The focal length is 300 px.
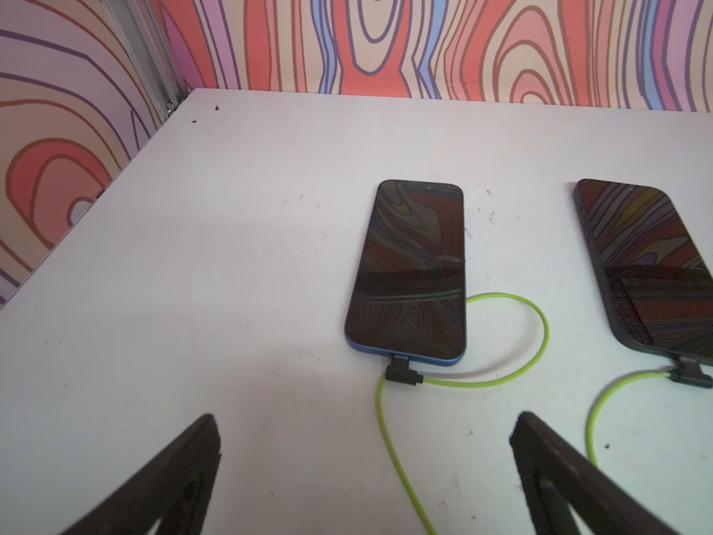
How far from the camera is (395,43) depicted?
35.9 cm

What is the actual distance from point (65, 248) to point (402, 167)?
10.97 inches

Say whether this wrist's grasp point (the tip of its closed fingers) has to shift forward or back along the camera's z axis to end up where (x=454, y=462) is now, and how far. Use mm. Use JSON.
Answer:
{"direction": "forward", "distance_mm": 49}

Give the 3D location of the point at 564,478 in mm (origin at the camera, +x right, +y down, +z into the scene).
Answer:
(50, 47, 71)

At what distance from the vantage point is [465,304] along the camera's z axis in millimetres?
188

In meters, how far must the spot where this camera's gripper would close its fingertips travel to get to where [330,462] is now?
0.07

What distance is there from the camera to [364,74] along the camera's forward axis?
15.23 inches

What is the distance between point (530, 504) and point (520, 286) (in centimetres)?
14.4

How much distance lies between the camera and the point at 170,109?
15.75 inches

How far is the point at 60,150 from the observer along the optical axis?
0.28 meters

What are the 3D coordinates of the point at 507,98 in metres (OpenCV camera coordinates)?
(0.201, -0.210, 0.388)

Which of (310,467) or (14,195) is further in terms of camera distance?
(14,195)

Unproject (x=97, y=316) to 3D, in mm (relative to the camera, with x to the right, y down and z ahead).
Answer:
(-164, 29, 195)

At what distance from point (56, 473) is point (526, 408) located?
23.4 centimetres

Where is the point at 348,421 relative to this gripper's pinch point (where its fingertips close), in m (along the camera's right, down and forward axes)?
(-0.006, 0.026, 0.061)

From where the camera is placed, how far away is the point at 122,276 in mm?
213

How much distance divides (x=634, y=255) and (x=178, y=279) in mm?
321

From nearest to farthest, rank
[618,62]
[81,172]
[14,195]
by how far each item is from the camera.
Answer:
[14,195] < [81,172] < [618,62]

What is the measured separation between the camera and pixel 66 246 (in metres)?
0.23

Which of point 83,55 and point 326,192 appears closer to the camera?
point 326,192

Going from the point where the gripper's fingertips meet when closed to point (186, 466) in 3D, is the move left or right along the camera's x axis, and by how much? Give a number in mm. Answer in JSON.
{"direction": "left", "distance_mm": 47}

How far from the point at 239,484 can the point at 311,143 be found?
10.70 inches

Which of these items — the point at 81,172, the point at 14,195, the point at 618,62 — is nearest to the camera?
the point at 14,195

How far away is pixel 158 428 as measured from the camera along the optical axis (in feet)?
0.51

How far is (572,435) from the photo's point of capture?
151 mm

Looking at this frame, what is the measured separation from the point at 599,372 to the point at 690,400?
0.04 meters

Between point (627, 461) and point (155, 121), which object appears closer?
point (627, 461)
